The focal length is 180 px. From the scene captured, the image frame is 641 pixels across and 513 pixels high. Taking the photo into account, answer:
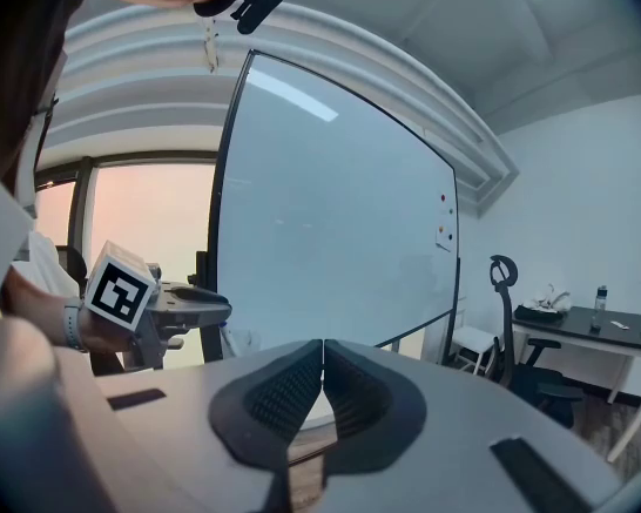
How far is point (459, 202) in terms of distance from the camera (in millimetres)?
1412

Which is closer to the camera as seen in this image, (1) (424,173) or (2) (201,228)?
(1) (424,173)

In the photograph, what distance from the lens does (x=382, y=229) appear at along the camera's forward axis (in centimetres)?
55.4

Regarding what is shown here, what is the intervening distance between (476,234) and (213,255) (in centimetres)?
227.4

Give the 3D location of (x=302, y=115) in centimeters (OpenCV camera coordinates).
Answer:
(-5.1, -37.8, 40.0)

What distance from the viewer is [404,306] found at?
24.88 inches

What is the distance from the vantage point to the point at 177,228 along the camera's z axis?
37.20 inches

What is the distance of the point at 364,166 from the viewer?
1.673 feet

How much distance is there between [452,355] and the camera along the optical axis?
1.433 meters

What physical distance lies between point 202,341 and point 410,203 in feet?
2.555

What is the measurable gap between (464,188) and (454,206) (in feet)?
3.258

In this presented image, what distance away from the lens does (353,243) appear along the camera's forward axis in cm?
49.8

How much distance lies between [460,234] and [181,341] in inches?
87.32

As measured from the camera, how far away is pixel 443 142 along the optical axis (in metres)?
1.014

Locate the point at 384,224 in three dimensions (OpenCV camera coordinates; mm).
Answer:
(212, -105, 560)

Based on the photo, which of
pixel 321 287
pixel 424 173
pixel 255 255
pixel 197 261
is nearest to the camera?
pixel 197 261

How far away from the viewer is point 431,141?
1.026 metres

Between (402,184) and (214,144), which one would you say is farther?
(214,144)

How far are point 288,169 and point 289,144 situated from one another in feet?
0.221

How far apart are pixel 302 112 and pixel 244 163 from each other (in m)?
0.228

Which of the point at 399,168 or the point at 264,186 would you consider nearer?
the point at 264,186

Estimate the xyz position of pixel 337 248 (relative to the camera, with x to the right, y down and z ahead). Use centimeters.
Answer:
(4.5, -2.2, 47.0)

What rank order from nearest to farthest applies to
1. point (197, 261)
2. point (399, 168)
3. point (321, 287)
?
point (197, 261) → point (321, 287) → point (399, 168)
